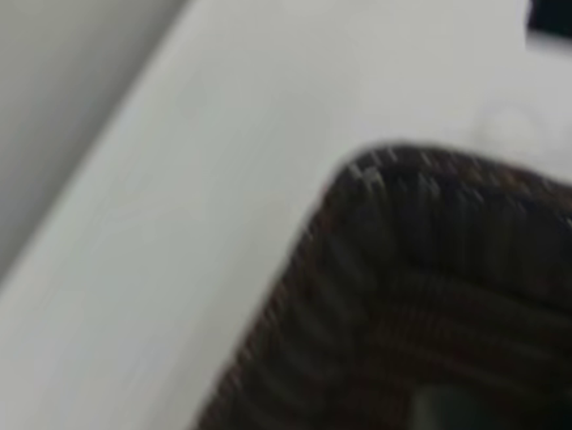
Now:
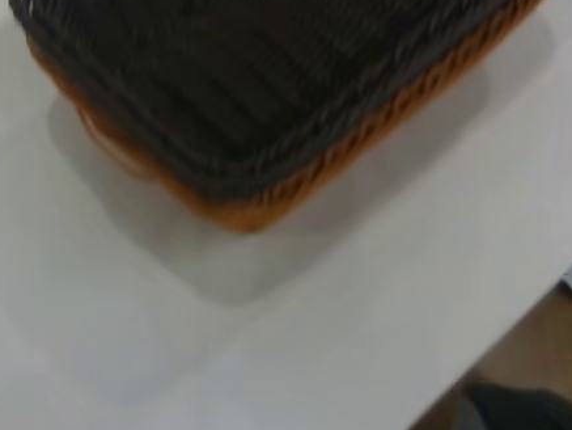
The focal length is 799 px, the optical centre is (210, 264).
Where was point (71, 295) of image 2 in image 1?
out of view
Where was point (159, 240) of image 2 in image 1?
out of view
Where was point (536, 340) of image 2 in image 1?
out of view
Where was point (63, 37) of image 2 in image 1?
out of view
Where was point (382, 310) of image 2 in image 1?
out of view
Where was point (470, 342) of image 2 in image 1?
out of view
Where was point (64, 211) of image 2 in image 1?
out of view
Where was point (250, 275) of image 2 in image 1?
out of view
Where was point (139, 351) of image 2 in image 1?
out of view
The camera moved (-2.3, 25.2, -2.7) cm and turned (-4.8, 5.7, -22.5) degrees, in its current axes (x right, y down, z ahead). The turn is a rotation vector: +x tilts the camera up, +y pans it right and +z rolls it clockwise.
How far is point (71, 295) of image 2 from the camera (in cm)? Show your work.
Same point in image 1: out of view, so can't triangulate
Depth by eye ~ 47.6 cm
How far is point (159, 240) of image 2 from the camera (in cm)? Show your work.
Same point in image 1: out of view, so can't triangulate
Depth by eye ~ 48.8 cm
